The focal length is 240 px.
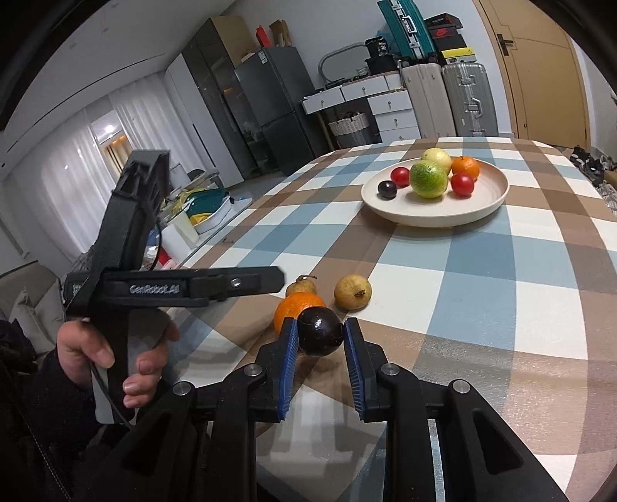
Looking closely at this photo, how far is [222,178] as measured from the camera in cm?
337.8

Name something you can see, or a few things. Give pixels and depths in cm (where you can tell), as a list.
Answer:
- dark plum (320,337): 12.3 cm
- plate (435,216): 20.7 cm
- checked worktop (481,293): 15.8 cm
- loose orange (295,310)

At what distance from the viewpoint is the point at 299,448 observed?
0.12m

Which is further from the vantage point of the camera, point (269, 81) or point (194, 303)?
point (269, 81)

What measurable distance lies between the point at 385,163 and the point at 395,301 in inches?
15.10

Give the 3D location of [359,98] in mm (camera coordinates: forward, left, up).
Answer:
(1696, -350, 1494)

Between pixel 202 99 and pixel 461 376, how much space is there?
3798mm

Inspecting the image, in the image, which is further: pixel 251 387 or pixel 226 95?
pixel 226 95

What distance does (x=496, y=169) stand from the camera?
0.24 m

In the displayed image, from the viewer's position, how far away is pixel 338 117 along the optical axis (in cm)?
206.0

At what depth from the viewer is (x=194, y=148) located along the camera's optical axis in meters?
3.11

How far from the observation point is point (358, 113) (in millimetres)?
1854

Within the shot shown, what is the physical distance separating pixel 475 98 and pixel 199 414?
2081 millimetres

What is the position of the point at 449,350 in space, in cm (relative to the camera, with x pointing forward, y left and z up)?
(13.7, -8.8, -5.7)

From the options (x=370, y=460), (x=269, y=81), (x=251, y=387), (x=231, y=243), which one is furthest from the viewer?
(x=269, y=81)

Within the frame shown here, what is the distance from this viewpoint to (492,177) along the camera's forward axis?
0.25 meters

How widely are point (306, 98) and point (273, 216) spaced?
2.13 meters

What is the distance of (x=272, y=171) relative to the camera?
2.93 m
